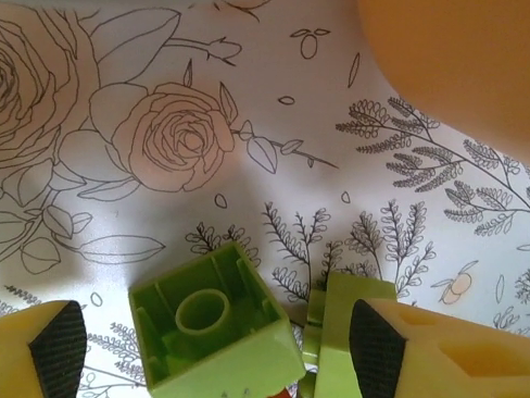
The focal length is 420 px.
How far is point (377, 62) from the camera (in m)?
0.10
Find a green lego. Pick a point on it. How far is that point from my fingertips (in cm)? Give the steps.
Where the fingertips would meet: pixel (217, 318), depth ≈ 9.4 cm
Green lego: pixel (211, 335), depth ≈ 8.9 cm
Forward = object depth − fingertip depth = 8.9 − 9.4 = -0.5 cm
Right of the fingertips ≈ -0.1 cm
Down from the fingertips ≈ 0.2 cm
Distance = √(forward² + right² + down²) = √((-0.5)² + (-0.1)² + 0.2²) = 0.5 cm
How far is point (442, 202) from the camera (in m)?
0.13
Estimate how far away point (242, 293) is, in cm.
10.3
